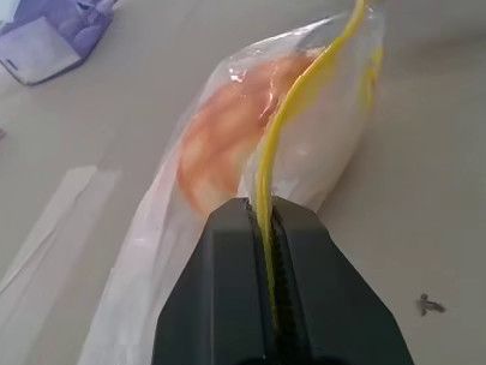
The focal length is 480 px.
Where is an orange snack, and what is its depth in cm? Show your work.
Position in the image: (222, 136)
Endpoints: (187, 201), (268, 61)
Apparent size = sqrt((268 - 187)^2 + (201 - 61)^2) = 162 px
Actual size: about 7.4 cm
Depth = focal length * actual size / apparent size = 480 * 7.4 / 162 = 21.9 cm
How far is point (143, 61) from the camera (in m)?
0.41
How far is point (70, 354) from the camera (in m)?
0.21
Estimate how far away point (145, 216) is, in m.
0.26
